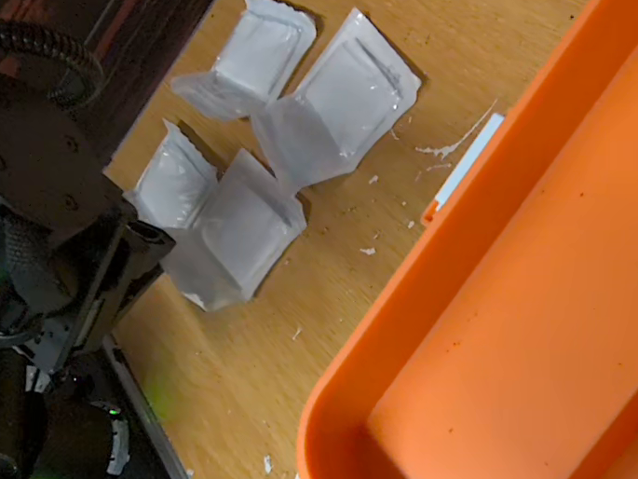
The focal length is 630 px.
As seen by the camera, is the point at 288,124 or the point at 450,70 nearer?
the point at 450,70

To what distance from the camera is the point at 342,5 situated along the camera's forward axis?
48.6cm

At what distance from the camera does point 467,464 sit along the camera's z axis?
0.602ft

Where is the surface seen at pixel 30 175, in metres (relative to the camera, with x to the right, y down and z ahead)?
(-0.095, -0.018, 0.226)

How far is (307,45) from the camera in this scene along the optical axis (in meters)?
0.486

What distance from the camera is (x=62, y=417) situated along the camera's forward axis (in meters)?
0.406

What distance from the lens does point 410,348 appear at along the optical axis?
20.9 cm

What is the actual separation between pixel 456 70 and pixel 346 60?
0.089m

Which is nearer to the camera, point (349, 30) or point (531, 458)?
point (531, 458)

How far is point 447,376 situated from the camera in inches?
7.85

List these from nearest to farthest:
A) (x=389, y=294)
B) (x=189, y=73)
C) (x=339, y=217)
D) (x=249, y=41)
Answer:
(x=389, y=294), (x=339, y=217), (x=249, y=41), (x=189, y=73)

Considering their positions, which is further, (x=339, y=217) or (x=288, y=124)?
(x=288, y=124)

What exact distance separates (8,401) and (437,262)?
28.7cm

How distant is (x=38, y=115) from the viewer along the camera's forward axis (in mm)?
237

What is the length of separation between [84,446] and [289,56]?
0.296 m

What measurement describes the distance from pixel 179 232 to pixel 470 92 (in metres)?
0.236

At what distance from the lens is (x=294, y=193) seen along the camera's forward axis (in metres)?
0.425

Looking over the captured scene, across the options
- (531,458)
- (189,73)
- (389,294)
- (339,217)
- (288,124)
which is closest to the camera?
(531,458)

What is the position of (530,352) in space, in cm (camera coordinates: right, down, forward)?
(6.6, 3.3, 18.5)

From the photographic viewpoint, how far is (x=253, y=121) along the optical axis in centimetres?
46.3

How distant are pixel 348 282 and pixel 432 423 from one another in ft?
0.617

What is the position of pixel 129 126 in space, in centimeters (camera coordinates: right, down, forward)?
(-19.2, -10.4, 69.8)

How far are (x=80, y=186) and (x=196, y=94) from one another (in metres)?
0.297
